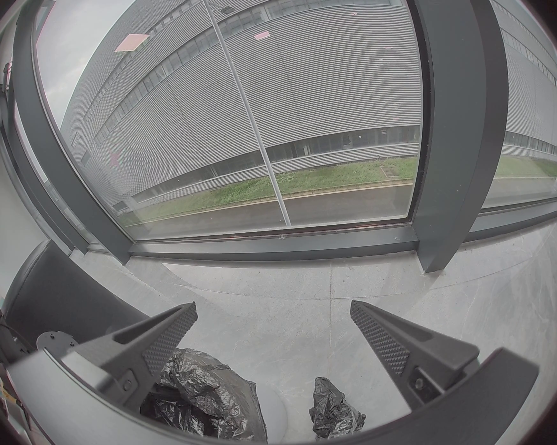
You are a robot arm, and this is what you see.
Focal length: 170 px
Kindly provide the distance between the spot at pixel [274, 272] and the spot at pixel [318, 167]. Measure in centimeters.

32.3 cm.

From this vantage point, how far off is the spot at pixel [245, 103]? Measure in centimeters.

31.0 cm.

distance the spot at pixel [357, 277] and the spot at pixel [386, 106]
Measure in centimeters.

41.0 cm.

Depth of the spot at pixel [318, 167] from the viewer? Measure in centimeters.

39.0 cm.

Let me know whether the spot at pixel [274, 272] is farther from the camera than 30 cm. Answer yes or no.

Yes.

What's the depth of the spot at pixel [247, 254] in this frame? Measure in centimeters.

52.3 cm.

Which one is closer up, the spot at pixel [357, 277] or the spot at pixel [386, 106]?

The spot at pixel [386, 106].

